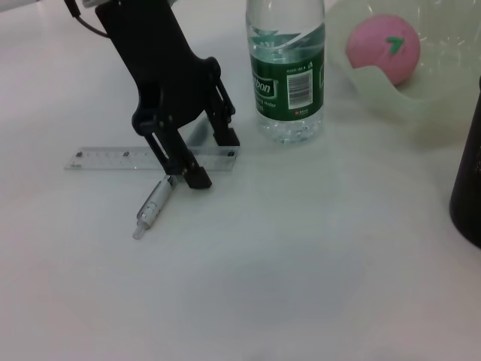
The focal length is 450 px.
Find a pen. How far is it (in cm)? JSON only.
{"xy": [154, 203], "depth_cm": 35.7}
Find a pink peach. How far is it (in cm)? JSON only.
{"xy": [381, 47], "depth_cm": 40.9}
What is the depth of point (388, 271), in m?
0.300
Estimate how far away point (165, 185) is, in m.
0.370
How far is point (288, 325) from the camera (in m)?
0.281
